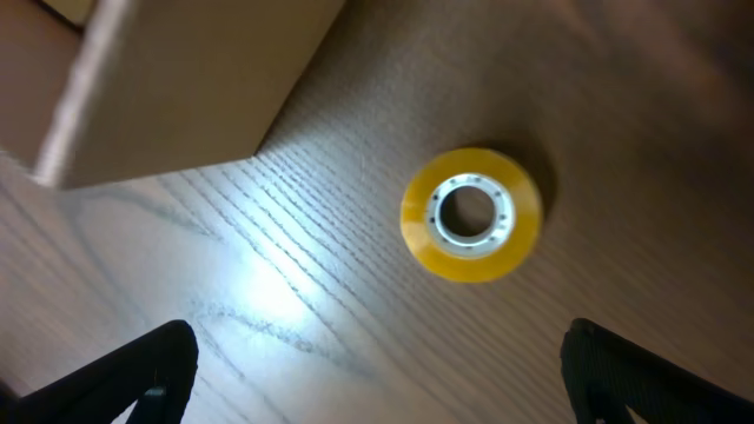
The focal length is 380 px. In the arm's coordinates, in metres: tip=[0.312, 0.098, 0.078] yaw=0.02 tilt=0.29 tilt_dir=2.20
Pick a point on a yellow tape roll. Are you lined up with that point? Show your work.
Yellow tape roll: pixel (469, 259)
Where the gripper would land: (406, 247)
Gap right in the picture ≈ 0.028 m
Gap up in the picture ≈ 0.001 m
Picture right, in the arm's axes = (cos(yaw), sin(yaw)) = (cos(0.02), sin(0.02)) = (1.000, 0.020)
Picture up, in the arm's axes = (-sin(yaw), cos(yaw)) = (-0.020, 1.000)
Move = gap right × picture right + gap up × picture up = 0.028 × (1.000, 0.020) + 0.001 × (-0.020, 1.000) = (0.028, 0.002) m
Goal = tip + move = (0.312, 0.098) + (0.028, 0.002) = (0.340, 0.100) m
Distance to move = √(0.028² + 0.002²) = 0.028 m
Lined up (within 0.02 m)? 0.028 ≥ 0.02, so no
